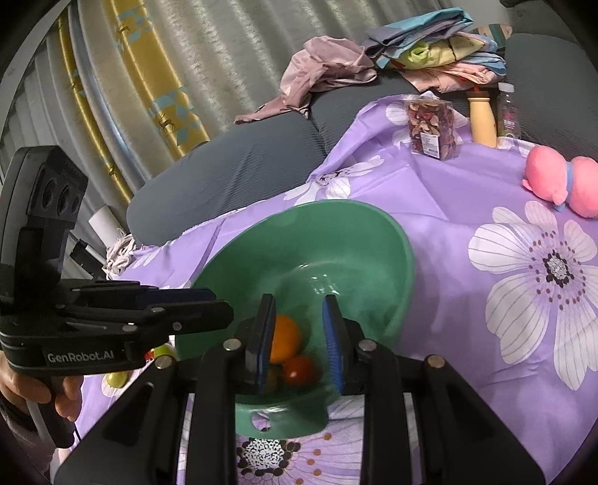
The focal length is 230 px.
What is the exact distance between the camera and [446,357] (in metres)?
0.13

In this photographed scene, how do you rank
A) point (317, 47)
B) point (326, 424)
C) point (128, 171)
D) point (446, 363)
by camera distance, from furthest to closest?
1. point (128, 171)
2. point (317, 47)
3. point (326, 424)
4. point (446, 363)

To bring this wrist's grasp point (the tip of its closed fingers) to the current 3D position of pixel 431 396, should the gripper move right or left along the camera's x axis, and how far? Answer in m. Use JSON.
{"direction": "right", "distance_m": 0.038}

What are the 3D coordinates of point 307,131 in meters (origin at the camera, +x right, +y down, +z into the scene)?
(0.017, -0.277, 0.514)

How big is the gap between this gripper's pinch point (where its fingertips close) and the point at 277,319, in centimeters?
6.7

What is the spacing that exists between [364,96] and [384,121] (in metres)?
0.09

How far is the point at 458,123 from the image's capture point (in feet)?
1.23

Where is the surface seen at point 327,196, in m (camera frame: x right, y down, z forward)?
(0.047, -0.080, 0.380)

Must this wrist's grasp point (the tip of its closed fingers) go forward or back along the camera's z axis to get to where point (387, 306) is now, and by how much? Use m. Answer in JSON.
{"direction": "forward", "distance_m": 0.056}

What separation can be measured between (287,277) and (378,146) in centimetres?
39.0

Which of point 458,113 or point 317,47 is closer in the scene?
point 458,113

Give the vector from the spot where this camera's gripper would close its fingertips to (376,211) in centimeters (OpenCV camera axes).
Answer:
(6.1, -6.3, 5.0)

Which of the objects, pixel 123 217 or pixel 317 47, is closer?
pixel 317 47

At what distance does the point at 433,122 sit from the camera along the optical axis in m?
0.34

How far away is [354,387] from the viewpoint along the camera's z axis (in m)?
0.07

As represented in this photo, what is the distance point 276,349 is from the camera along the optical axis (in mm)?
171

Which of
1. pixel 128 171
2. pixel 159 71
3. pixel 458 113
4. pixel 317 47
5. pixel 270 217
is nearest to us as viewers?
pixel 270 217

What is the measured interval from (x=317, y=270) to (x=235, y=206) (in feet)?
1.39

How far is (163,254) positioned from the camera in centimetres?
52.9

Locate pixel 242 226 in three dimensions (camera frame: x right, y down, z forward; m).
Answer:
(-0.120, -0.036, 0.465)

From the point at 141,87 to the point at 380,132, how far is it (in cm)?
112.8

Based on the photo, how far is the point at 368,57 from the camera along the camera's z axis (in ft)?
1.26

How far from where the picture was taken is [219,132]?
916 millimetres

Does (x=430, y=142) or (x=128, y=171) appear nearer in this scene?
(x=430, y=142)

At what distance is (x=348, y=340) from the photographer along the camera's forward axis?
0.269ft

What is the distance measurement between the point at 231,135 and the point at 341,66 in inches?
13.67

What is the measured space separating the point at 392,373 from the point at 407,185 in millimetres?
307
